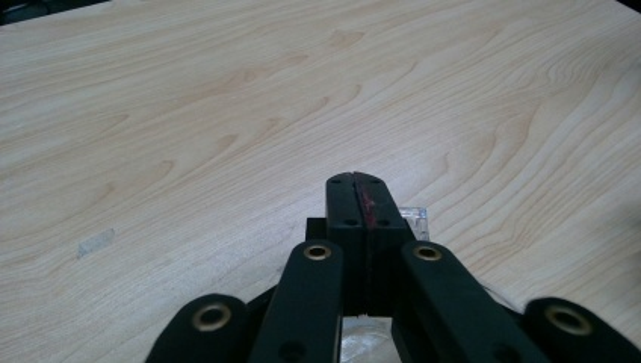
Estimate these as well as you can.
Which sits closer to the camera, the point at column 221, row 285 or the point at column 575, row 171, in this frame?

the point at column 221, row 285

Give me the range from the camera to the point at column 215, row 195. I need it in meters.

~0.226 meters

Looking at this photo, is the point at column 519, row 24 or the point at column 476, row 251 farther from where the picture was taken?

the point at column 519, row 24

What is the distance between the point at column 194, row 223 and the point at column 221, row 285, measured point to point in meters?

~0.047 meters

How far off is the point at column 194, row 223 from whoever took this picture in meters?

~0.215 meters

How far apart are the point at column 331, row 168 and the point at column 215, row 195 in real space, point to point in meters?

~0.084 meters

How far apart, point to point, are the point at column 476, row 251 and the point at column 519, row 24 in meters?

~0.273 meters

